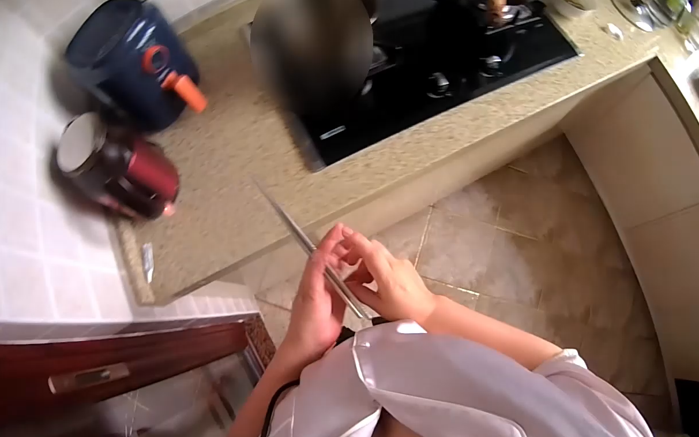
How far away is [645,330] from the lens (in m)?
1.26

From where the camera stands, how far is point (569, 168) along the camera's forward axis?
160.4 centimetres

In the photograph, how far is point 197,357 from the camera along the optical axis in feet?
3.02

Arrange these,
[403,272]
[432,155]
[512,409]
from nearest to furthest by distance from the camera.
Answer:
[512,409]
[403,272]
[432,155]

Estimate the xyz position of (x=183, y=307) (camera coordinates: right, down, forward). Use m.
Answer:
(-0.402, 0.216, 0.778)

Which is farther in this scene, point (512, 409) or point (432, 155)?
point (432, 155)

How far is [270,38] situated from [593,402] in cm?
80.8

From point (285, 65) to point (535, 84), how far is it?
572mm

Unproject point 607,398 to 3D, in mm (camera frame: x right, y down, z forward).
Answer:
(212, 148, 207)

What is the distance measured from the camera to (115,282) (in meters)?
0.54

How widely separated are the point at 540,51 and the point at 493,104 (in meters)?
0.38

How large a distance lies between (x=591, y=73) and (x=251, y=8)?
0.89 meters

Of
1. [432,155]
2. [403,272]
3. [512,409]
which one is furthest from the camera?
[432,155]

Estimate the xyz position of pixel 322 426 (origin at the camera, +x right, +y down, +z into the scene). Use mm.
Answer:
(-21, 168, 252)

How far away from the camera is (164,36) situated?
54.7 centimetres

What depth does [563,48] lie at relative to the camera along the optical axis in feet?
2.72

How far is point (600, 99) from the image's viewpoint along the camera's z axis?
119.3 centimetres

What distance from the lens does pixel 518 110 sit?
27.52 inches

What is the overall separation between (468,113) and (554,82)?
0.892ft

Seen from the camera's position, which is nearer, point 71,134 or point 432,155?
point 71,134

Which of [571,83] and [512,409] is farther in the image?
[571,83]

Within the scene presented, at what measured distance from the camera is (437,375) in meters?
0.26

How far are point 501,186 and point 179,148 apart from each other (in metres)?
1.40
